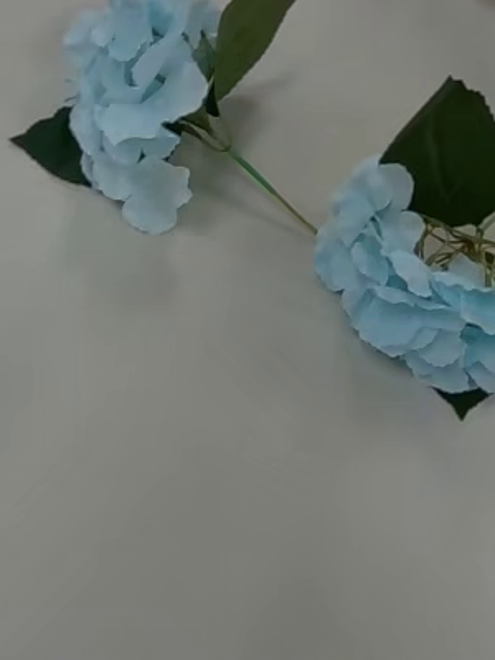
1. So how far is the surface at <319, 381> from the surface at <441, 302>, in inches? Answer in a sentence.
The surface at <319, 381> and the surface at <441, 302> are 3.4 inches apart.
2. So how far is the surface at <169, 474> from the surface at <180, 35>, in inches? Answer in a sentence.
The surface at <169, 474> and the surface at <180, 35> are 9.3 inches apart.
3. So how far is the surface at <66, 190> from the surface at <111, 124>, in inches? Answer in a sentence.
The surface at <66, 190> and the surface at <111, 124> are 2.7 inches apart.
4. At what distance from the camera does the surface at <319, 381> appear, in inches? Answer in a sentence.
The surface at <319, 381> sits 15.5 inches from the camera.
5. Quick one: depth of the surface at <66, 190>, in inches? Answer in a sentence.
In this image, the depth of the surface at <66, 190> is roughly 16.0 inches.
